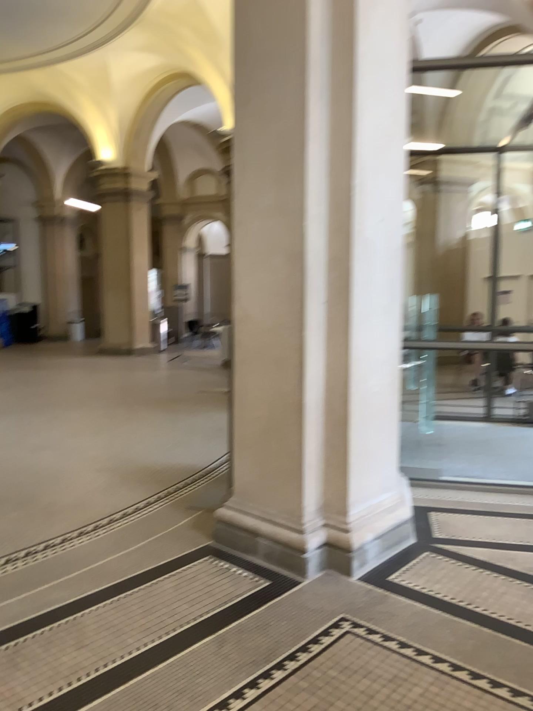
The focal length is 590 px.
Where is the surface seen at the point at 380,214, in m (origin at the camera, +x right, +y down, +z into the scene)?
(0.62, -0.77, 3.26)

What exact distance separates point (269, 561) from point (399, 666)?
104 cm

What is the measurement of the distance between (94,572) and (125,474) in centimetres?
162

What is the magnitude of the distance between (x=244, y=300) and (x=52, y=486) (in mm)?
2284

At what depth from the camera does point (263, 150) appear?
3266 mm

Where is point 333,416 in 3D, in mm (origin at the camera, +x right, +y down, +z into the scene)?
(372, 358, 3363)

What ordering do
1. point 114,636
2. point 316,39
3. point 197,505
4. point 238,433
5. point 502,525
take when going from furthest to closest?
point 197,505
point 502,525
point 238,433
point 316,39
point 114,636

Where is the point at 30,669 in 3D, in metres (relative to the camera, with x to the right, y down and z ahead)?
(-0.95, 1.26, 2.36)

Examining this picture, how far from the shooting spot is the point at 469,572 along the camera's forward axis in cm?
321

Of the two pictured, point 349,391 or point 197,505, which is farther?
point 197,505

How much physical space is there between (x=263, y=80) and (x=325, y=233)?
90cm

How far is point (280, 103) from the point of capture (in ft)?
10.4

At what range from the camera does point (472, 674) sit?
92.6 inches

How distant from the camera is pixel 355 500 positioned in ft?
11.1

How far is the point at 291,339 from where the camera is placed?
127 inches

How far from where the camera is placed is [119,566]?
3.28 metres

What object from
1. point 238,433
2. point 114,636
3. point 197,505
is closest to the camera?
point 114,636

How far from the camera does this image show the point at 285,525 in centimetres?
331

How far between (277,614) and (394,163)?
243 cm

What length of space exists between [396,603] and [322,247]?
1.85 meters

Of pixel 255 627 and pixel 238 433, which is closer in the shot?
pixel 255 627

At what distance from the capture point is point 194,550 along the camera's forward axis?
350 cm
